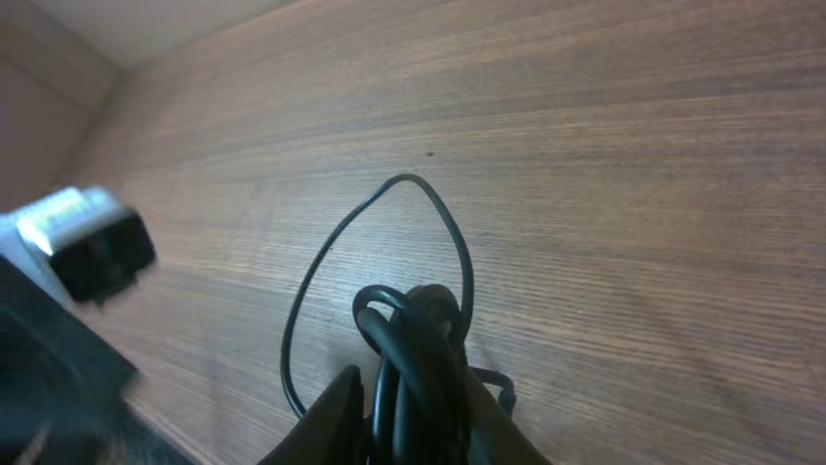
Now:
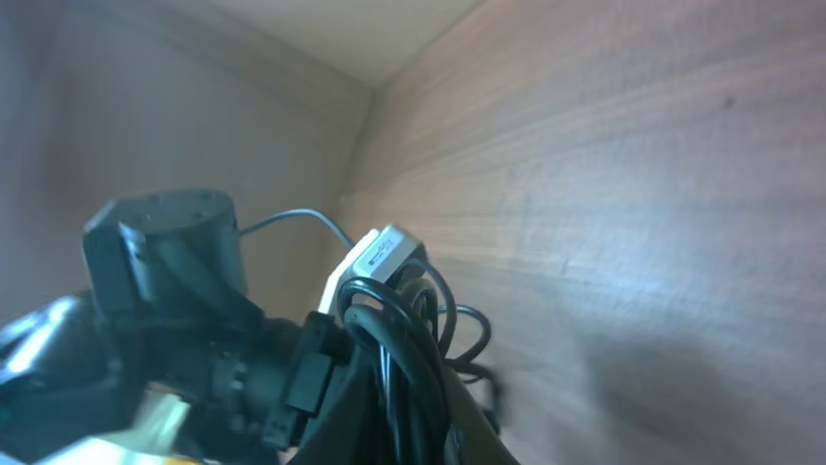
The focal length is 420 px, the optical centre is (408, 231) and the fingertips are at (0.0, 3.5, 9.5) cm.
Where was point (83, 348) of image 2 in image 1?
out of view
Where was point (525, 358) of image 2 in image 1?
[244, 376]
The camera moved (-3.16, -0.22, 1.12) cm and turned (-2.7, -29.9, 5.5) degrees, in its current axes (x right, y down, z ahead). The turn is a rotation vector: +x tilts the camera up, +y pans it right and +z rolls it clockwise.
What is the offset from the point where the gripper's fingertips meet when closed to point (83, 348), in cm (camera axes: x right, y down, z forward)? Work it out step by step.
In image 1: out of view, so can't triangulate
Depth by eye ≈ 21.4 cm
Right of the camera ≈ -16.8 cm
Down from the camera ≈ 6.0 cm
From the fingertips = (right, down, depth) - fingertips = (-16.8, 6.0, 21.4) - (0.0, 3.5, 9.5) = (-16.8, 2.5, 11.9) cm
If I closed now, would that point be between the fingertips? no
